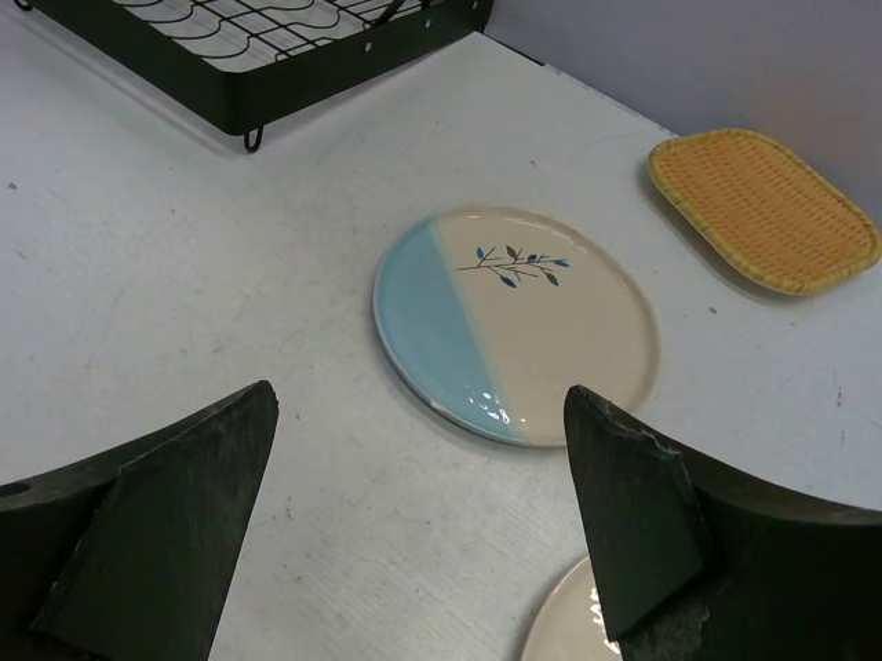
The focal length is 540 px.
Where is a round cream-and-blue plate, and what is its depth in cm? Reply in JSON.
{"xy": [503, 310], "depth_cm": 38.4}
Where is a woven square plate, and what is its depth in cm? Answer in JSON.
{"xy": [769, 214], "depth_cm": 52.0}
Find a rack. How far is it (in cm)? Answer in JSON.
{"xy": [328, 48], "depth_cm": 43.7}
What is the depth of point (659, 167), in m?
0.497
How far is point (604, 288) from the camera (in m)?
0.416
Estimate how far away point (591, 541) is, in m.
0.124
